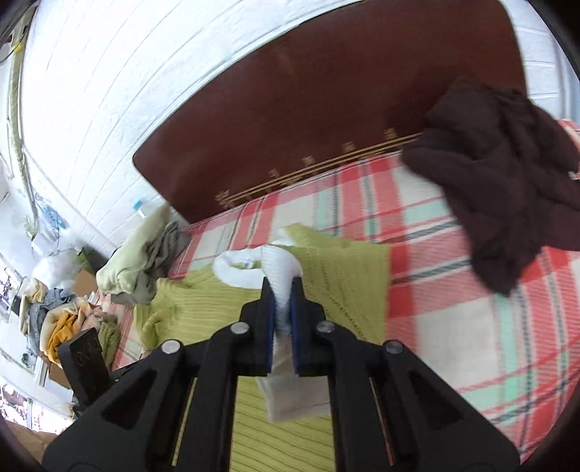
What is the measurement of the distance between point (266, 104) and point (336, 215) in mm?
187

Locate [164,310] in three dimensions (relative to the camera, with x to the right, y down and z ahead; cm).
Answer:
(-20.5, 13.7, 33.8)

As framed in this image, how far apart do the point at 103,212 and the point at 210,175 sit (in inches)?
25.09

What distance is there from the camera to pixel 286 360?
104mm

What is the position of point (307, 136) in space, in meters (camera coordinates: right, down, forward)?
(0.039, -0.145, 0.317)

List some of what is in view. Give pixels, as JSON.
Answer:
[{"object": "dark brown garment", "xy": [508, 182]}]

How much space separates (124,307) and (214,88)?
0.608 meters

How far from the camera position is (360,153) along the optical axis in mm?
319

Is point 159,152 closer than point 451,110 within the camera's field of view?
No

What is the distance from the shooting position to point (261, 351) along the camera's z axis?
2.74 inches

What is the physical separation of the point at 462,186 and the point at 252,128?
0.298 m

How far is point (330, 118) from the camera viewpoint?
0.941 feet

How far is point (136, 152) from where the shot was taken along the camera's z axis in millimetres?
403

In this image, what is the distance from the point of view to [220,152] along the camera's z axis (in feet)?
1.203

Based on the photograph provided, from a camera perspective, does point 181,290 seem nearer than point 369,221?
No

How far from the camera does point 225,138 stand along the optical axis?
34.2cm

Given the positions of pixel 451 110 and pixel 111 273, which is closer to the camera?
pixel 451 110

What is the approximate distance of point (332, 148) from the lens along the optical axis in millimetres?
324
